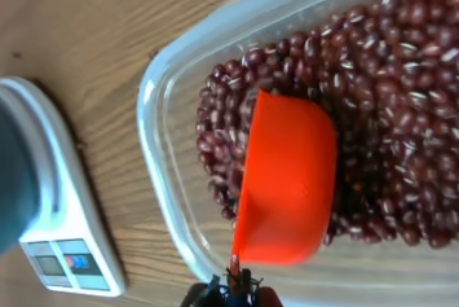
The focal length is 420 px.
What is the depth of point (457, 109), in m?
0.137
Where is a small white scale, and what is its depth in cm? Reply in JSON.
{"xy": [64, 241], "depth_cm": 39.2}
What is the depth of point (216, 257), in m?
0.197
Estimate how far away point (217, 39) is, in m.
0.160
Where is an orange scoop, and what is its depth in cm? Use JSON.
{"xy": [291, 209], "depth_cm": 13.6}
